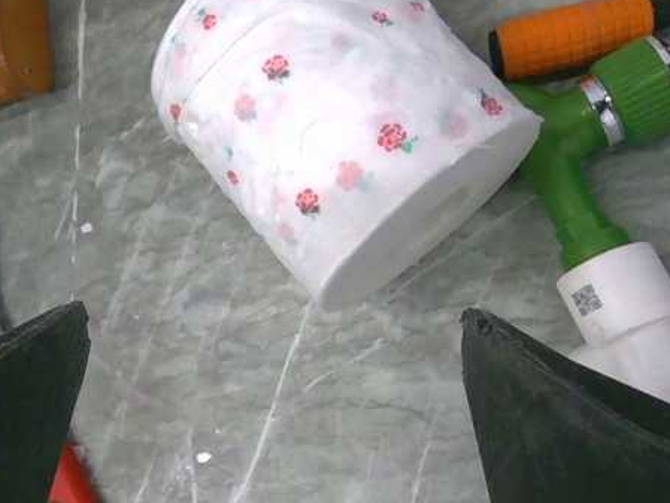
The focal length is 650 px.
Q: How much further from the camera does the point at x=552, y=66 appear to be than the point at x=226, y=2?
A: Roughly 5.1 cm
Q: The rose-printed roll at pixel x=336, y=108 vs the point at x=443, y=405, which is nearer the lens?
A: The rose-printed roll at pixel x=336, y=108
Q: How far does the camera sit from the point at x=279, y=494?
A: Roughly 31.5 cm
